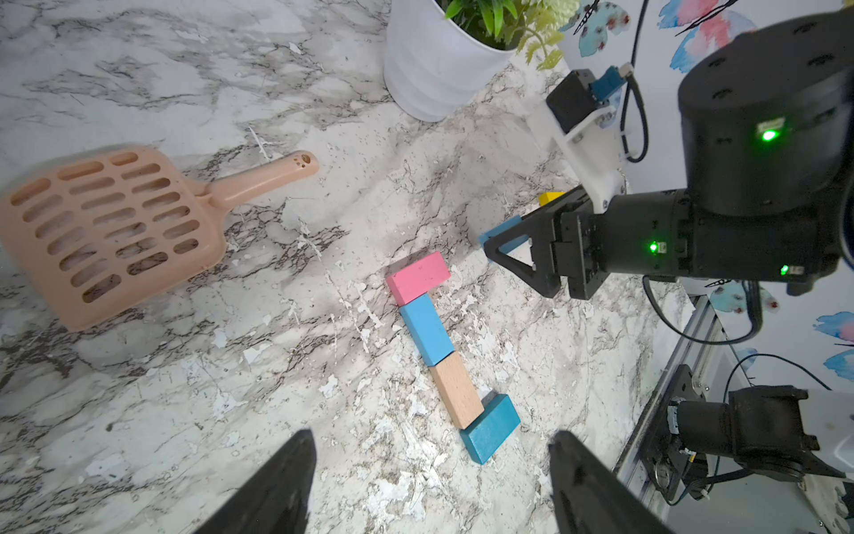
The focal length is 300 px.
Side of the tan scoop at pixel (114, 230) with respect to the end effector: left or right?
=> left
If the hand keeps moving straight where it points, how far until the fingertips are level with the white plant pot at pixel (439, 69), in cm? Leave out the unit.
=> 27.2
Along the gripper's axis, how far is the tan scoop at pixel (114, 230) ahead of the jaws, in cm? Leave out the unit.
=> 11.3
